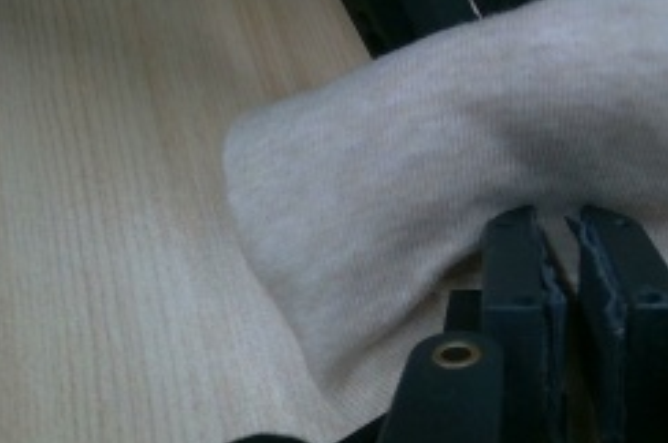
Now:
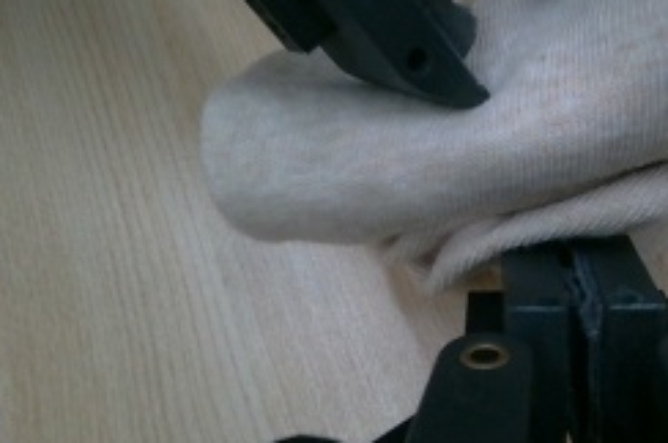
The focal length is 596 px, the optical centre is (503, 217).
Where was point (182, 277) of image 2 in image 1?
[147, 397]
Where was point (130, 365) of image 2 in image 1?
out of view
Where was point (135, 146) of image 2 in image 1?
[114, 248]
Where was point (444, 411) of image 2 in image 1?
on the gripper
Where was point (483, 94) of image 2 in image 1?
moved
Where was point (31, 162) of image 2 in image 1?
out of view
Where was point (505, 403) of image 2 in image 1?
on the gripper
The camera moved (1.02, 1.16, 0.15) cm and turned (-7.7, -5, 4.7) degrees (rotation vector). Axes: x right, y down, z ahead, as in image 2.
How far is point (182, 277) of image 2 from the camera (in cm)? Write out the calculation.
In image 1: (147, 397)
Lens distortion: small
Without the rotation = (147, 397) rotated by (7.7, 5, -4.7) degrees = (236, 331)
Disparity in x = 236 - 182 = 54 px
Pixels from centre = 236 - 503 = -267 px
Depth = (focal length · move right - pixels from centre · move ahead) / disparity = (596 · 1.02 - (-267) · 0.15) / 54 = (607.92 - (-40.05)) / 54 = 647.97 / 54 = 12.0 cm
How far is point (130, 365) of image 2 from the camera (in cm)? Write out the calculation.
In image 1: out of view, so can't triangulate
Depth ≈ 11.6 cm
